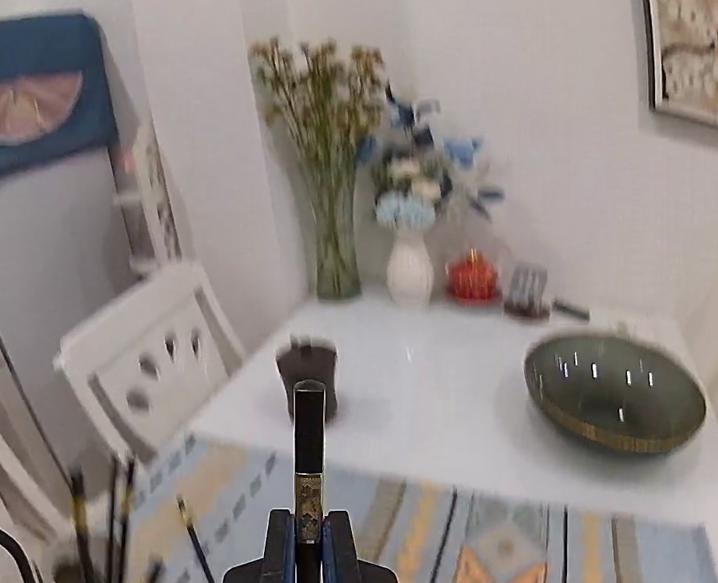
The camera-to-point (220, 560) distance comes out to four hundred one millimetres.
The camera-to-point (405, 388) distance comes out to six hundred eighty-five millimetres.
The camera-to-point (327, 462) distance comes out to five hundred forty-two millimetres.
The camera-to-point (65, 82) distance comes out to nine hundred six millimetres.
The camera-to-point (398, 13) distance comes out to seven hundred ninety-nine millimetres.
